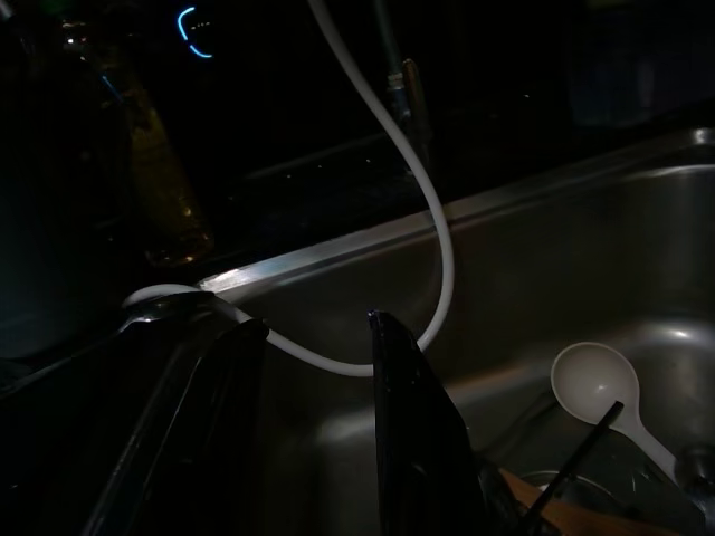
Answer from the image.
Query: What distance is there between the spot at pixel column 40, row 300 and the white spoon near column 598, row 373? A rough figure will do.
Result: I'd say 19 inches.
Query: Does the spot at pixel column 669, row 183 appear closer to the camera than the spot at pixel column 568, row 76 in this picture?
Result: Yes.
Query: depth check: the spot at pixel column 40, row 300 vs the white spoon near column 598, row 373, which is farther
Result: It would be the white spoon near column 598, row 373.
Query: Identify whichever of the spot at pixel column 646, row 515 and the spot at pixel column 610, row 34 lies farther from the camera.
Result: That would be the spot at pixel column 610, row 34.
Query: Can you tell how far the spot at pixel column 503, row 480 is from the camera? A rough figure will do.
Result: 15 inches from the camera.
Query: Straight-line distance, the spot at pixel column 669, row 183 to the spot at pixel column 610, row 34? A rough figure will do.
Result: 6 inches or so.
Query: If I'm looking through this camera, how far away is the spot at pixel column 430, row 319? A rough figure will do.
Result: The spot at pixel column 430, row 319 sits about 18 inches away.
